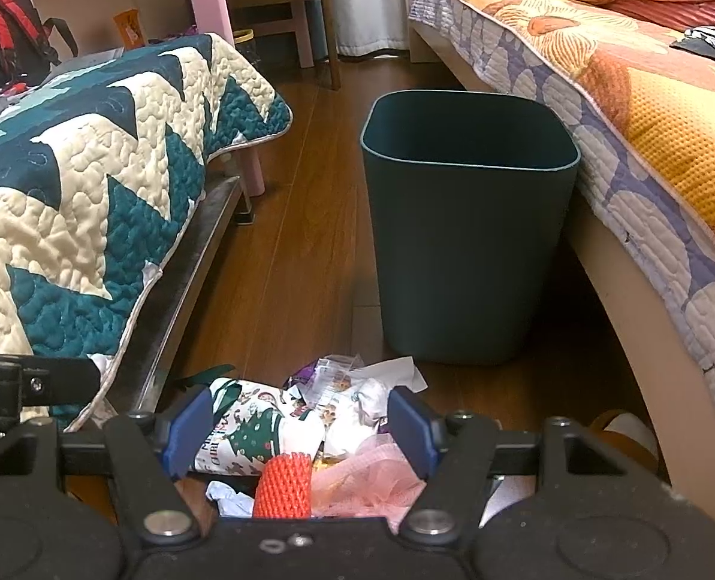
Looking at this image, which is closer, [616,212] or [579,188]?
[616,212]

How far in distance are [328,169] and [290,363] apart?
1.778 ft

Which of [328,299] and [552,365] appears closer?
[552,365]

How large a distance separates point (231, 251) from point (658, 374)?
68.5 centimetres

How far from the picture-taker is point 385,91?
138.6cm

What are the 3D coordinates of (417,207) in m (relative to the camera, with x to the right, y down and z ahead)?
(0.056, -0.075, 0.402)

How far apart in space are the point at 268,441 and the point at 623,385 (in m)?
0.464

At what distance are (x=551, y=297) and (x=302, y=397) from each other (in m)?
0.416

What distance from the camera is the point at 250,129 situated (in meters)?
0.690

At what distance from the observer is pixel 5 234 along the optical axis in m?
0.212

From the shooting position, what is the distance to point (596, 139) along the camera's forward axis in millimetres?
375

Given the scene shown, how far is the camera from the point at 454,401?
1.732 feet

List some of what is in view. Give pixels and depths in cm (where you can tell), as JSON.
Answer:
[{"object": "dark green bin", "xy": [470, 224], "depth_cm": 40.5}, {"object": "Christmas-print bag", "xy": [251, 431], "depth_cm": 41.2}, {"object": "red foam net sleeve", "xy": [284, 488]}, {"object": "orange flowered cover", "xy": [670, 123]}]

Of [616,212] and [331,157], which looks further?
[331,157]

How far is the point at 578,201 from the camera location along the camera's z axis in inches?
17.24

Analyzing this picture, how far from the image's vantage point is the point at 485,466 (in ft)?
0.240

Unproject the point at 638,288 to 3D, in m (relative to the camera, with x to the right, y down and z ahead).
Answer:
(0.242, -0.001, 0.326)

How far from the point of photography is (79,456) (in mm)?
71
